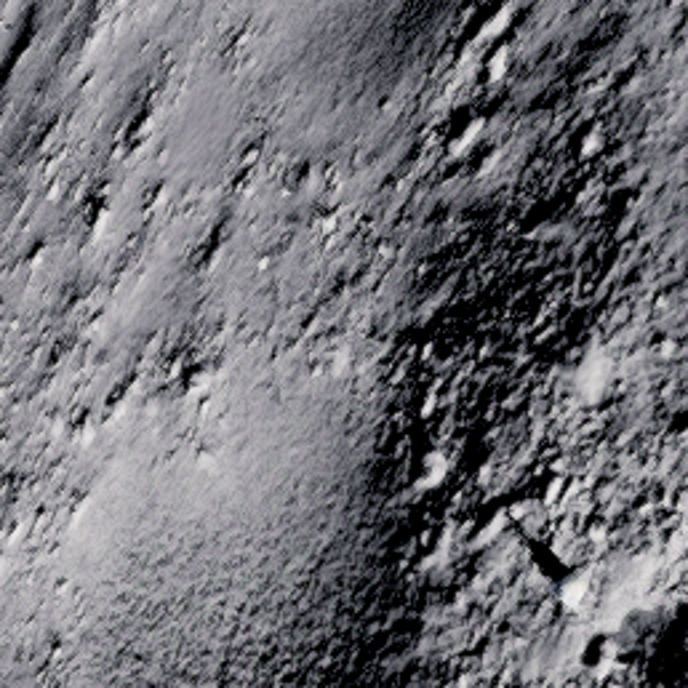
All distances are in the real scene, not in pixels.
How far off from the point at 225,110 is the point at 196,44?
0.36 metres

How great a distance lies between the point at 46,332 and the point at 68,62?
112 centimetres

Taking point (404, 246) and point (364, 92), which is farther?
point (364, 92)

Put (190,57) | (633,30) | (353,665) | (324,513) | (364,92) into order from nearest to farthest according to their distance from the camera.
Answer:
(633,30), (353,665), (324,513), (364,92), (190,57)

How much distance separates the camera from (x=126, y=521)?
1796mm

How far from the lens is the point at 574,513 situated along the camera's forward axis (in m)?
1.09

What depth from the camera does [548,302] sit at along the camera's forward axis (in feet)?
3.88

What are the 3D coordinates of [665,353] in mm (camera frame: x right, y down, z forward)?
(388, 5, 1041)

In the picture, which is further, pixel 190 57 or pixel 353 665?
pixel 190 57

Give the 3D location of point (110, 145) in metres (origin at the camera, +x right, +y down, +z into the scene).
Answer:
(-0.67, -0.58, 2.41)

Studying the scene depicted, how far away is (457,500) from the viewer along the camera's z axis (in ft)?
4.00

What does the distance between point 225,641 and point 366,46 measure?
1.09 metres

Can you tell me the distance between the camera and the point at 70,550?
1.92 metres

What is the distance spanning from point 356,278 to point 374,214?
0.12 meters

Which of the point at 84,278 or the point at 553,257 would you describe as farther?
the point at 84,278

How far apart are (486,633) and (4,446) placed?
157 centimetres

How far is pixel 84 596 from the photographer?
72.2 inches

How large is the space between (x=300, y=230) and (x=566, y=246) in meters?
0.61

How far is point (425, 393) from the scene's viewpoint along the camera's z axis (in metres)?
1.31

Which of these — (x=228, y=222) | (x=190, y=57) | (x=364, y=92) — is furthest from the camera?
(x=190, y=57)

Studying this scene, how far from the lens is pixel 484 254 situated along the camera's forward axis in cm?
129

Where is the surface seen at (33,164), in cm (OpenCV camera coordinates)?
(-103, -61, 282)

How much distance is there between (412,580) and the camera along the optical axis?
124 centimetres
